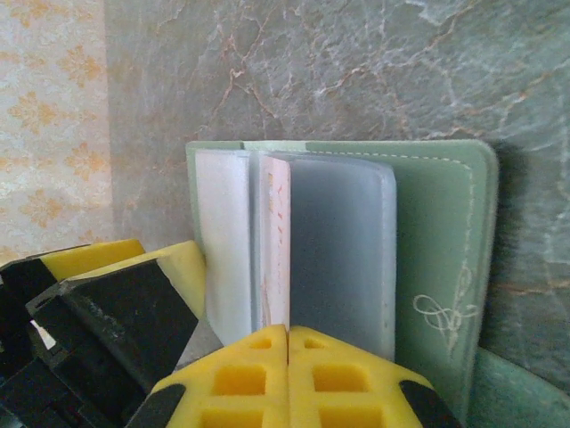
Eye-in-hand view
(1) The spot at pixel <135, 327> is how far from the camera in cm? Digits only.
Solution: 14.1
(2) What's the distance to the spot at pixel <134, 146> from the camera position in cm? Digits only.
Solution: 36.5
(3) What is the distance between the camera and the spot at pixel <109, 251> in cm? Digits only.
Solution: 24.6
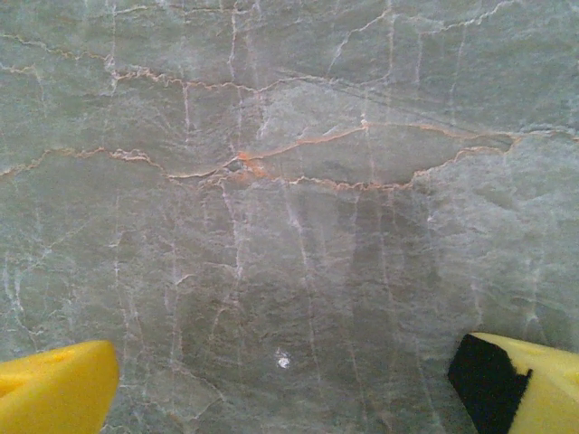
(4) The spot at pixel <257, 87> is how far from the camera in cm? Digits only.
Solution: 10.6
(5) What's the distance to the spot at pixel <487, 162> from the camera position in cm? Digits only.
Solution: 9.0
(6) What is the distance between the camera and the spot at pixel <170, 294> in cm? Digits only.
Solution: 11.3
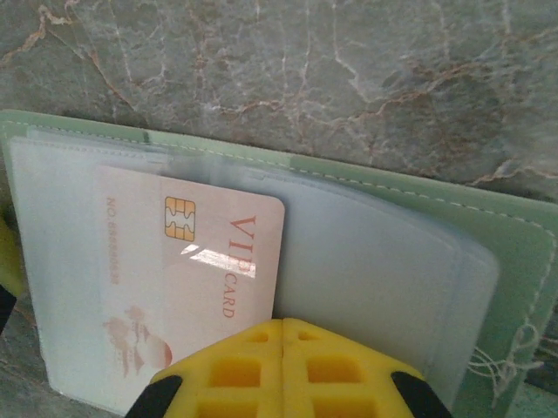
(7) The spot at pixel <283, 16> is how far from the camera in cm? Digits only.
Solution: 7.7
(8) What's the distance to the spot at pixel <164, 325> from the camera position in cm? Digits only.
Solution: 10.6
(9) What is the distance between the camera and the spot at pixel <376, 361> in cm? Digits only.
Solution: 6.7
